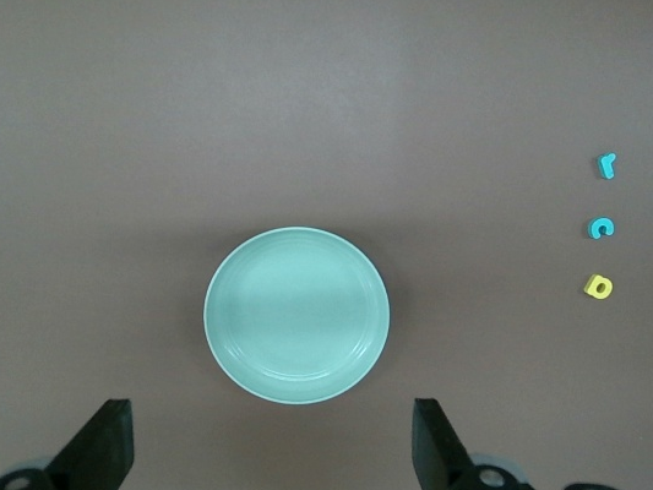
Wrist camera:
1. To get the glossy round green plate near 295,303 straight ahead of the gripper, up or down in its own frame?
down
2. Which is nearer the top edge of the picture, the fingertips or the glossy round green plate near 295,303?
the glossy round green plate near 295,303
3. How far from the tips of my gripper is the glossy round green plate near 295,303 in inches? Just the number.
14
